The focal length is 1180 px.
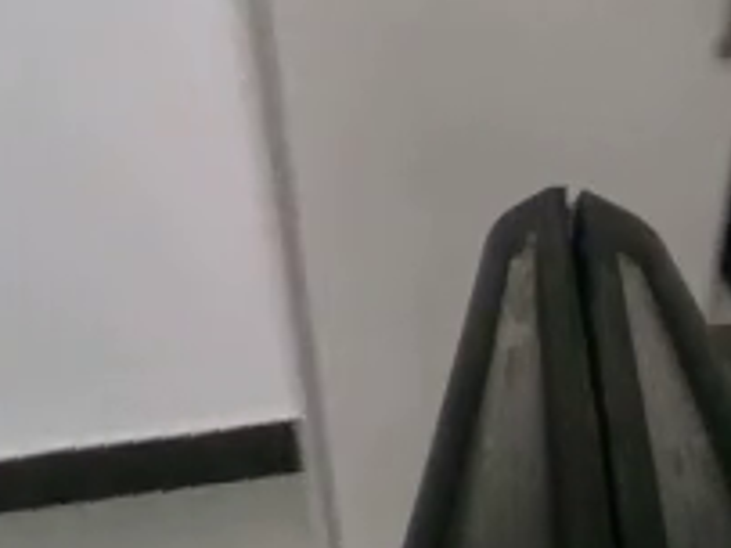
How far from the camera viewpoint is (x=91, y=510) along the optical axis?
101.8 centimetres

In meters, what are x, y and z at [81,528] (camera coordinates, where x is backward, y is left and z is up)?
(-1.003, 0.234, -0.211)

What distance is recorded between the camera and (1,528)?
3.310ft

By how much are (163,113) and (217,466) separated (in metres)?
0.349

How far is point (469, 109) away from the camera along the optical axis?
509 millimetres

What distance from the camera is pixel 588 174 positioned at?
543 millimetres

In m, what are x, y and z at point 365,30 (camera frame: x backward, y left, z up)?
(-0.475, 0.000, 0.097)

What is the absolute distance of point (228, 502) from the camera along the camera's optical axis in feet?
3.325

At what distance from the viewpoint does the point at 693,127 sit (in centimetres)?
53.6

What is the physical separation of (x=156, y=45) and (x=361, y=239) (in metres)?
0.272

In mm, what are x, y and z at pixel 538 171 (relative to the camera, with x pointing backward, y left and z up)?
(-536, -79, 46)

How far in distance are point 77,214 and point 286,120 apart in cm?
37.5

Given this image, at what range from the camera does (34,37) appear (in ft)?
2.434

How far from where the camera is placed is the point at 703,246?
58.4 cm

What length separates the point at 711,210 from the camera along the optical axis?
571mm

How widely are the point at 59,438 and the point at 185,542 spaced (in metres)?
0.132

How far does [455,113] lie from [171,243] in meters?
0.394

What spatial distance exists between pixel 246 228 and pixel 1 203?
0.163m
